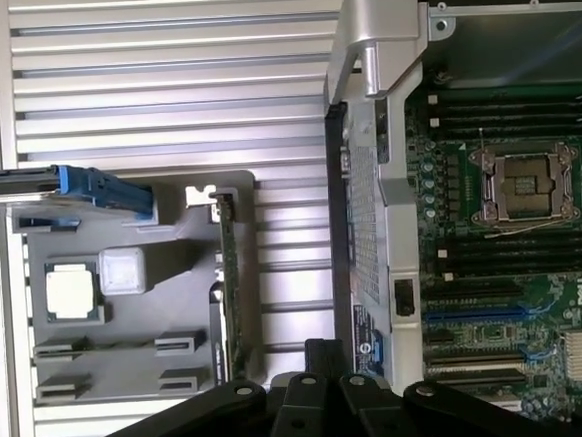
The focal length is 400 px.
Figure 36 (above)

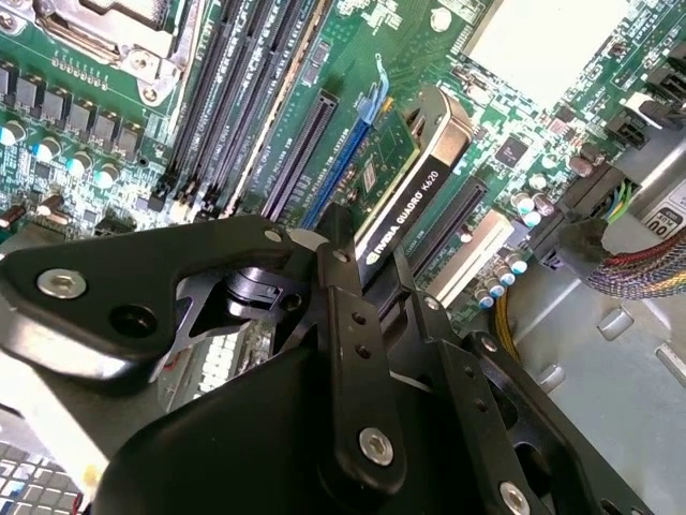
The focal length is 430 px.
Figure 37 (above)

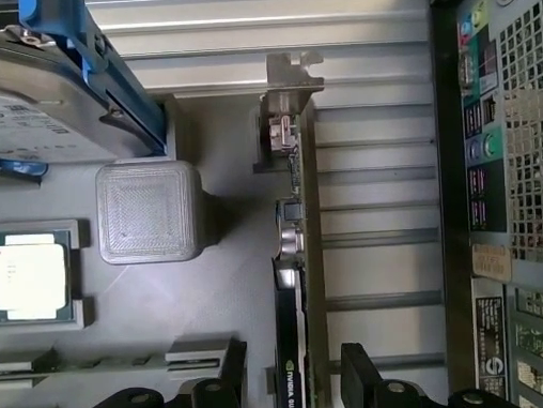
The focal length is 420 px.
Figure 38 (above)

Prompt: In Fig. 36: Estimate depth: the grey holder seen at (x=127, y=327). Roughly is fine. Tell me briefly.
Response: It's roughly 372 mm from the lens.

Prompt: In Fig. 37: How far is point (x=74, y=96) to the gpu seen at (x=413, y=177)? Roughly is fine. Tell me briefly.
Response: It's about 151 mm.

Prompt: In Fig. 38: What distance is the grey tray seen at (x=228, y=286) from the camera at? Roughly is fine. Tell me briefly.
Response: Approximately 254 mm.

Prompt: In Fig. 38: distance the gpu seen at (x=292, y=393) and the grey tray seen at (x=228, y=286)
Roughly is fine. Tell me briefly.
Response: 88 mm or so.

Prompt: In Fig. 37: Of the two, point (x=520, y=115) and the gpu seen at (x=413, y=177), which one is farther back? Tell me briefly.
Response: Point (x=520, y=115).

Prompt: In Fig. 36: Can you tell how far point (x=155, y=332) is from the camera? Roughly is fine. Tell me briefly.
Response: It's about 373 mm away.

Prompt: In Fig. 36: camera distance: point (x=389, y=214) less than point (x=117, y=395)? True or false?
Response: true

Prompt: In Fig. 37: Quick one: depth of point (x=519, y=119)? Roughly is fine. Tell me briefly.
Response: 189 mm from the camera.

